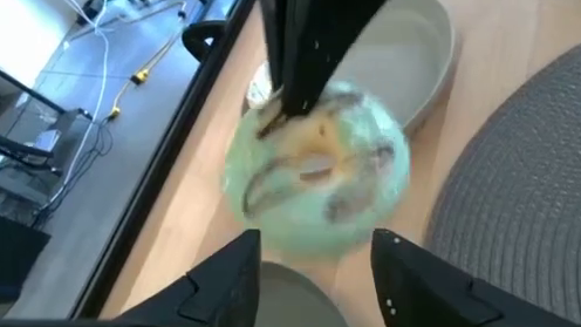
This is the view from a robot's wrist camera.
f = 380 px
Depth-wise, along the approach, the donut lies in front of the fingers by 4.4 centimeters.
